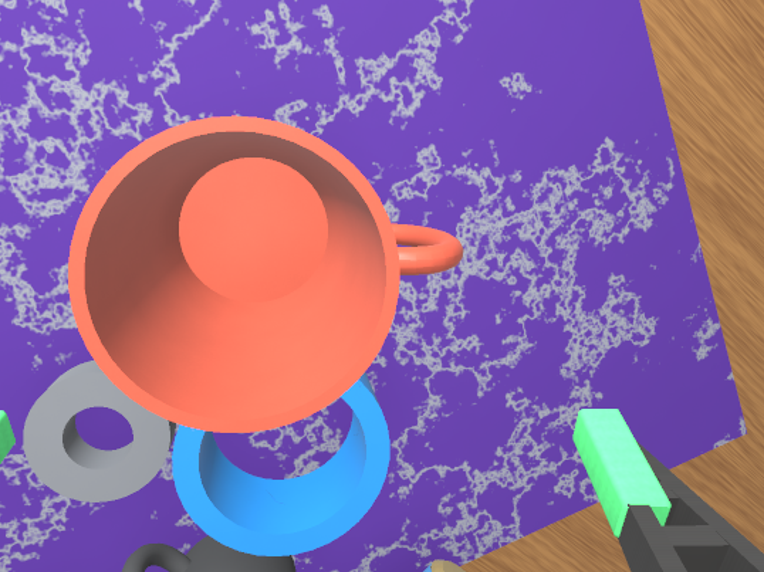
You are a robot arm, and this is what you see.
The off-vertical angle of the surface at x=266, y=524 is 0 degrees.
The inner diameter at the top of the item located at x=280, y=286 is 0.088 m.
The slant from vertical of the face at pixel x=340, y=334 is 2 degrees.
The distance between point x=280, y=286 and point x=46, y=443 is 0.132 m.
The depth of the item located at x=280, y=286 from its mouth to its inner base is 0.121 m.
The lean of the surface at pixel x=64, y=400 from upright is 90 degrees.
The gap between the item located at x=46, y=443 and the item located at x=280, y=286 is 0.048 m.
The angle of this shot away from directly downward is 16 degrees.
